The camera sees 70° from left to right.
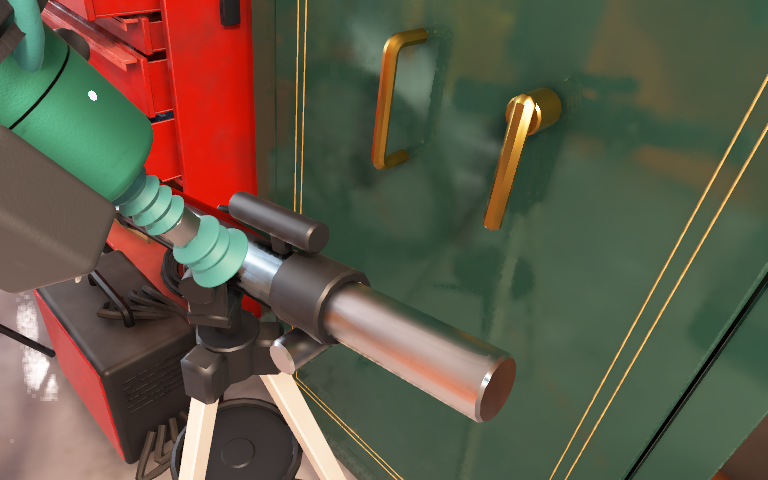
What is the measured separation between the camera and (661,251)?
47.4 centimetres

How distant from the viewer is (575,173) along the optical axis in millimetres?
503

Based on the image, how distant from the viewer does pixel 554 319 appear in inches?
22.95

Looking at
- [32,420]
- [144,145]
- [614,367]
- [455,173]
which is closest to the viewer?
[144,145]

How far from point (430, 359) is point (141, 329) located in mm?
801

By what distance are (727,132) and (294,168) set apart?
1.871ft

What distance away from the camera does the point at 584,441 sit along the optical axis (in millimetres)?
617

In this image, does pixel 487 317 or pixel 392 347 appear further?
pixel 487 317

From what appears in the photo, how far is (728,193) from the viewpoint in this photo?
0.42m

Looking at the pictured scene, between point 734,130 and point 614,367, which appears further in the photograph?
point 614,367

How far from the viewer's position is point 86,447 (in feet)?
3.51

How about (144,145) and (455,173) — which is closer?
(144,145)

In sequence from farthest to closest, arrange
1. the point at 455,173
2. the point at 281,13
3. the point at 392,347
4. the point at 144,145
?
the point at 281,13 > the point at 455,173 > the point at 392,347 > the point at 144,145

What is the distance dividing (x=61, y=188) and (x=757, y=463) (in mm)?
1332

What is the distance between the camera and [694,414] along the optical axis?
51.4cm

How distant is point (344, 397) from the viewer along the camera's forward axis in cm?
97.9

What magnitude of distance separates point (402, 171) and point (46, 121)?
0.54m

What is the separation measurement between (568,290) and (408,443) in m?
0.46

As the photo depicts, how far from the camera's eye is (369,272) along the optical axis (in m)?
0.79

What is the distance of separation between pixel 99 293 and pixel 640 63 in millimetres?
969

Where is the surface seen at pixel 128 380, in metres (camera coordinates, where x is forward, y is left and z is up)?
(0.917, 0.429, -0.236)

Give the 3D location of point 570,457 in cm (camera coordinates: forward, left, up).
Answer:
(64.2, -21.9, -25.5)

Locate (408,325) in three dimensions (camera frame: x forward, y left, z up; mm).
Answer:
(323, -14, -51)
